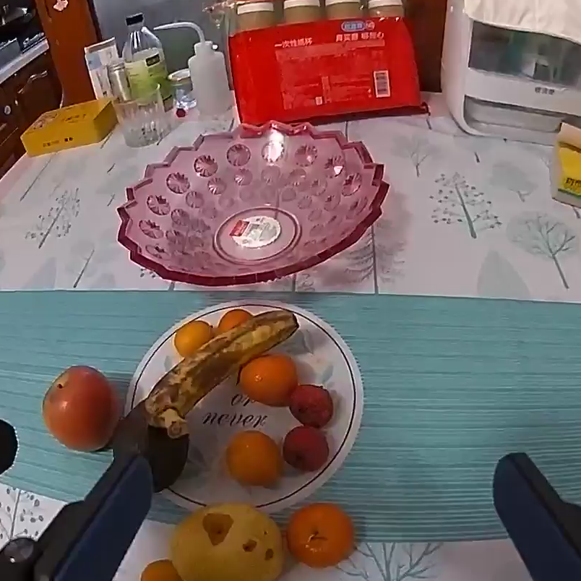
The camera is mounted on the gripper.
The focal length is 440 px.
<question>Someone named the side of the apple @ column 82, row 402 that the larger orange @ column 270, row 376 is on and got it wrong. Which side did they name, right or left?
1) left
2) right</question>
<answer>1)</answer>
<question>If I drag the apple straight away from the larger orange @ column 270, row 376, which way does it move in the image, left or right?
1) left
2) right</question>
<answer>1)</answer>
